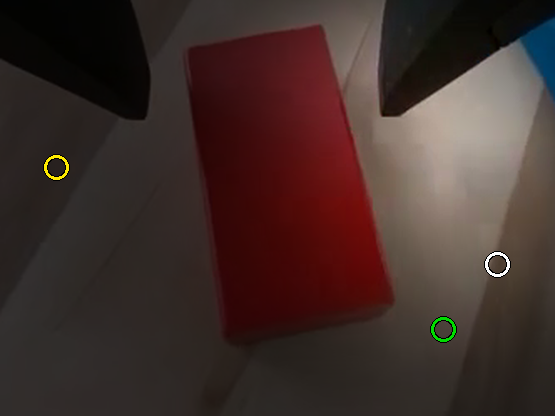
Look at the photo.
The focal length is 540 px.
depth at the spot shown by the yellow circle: 12.0cm
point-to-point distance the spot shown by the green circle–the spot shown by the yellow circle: 8.8cm
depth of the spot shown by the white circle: 10.7cm
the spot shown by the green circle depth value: 10.3cm
